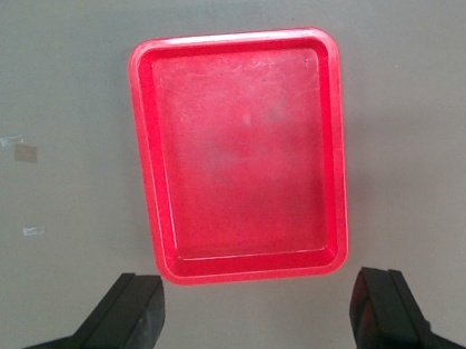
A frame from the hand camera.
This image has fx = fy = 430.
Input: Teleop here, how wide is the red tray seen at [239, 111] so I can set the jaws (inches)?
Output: 10 inches wide.
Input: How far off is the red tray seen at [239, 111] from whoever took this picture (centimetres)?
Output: The camera is 58 centimetres from the red tray seen at [239, 111].
